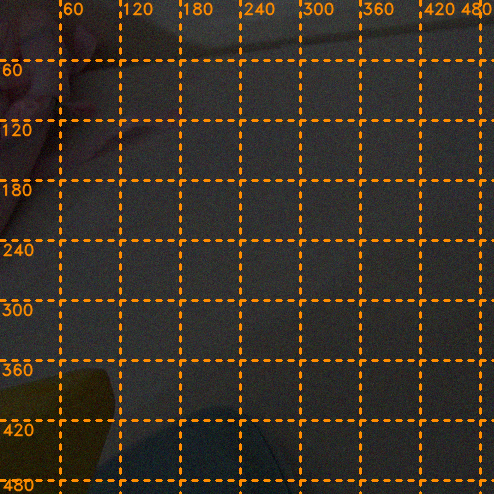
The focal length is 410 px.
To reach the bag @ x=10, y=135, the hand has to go left.
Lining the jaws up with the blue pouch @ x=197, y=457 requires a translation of 3.8 cm left and 5.0 cm down.
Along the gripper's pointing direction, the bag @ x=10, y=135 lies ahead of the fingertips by 23.1 cm.
